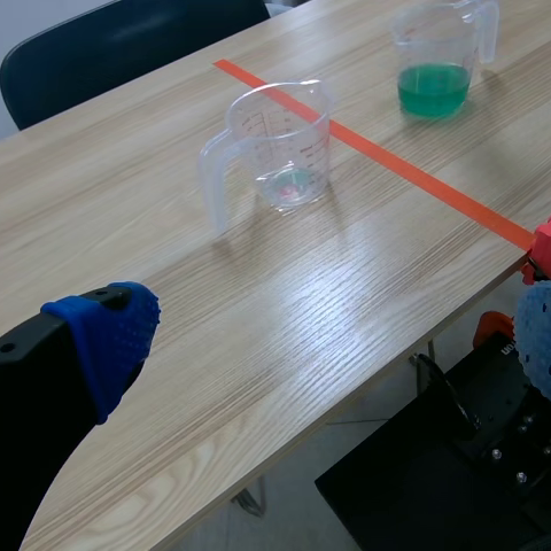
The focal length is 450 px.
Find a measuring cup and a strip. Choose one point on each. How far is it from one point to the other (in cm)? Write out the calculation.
Measuring cup: pixel (282, 146), depth ≈ 37.2 cm
Strip: pixel (493, 220), depth ≈ 38.4 cm
Gap in the image plane ≈ 18.8 cm
Depth gap = 38.4 - 37.2 = 1.2 cm
Distance = sqrt(gap in the image plane^2 + depth gap^2) = sqrt(18.8^2 + 1.2^2) = 18.8 cm
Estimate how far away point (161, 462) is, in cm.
29.3
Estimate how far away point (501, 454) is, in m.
0.465
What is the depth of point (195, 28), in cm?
72.6
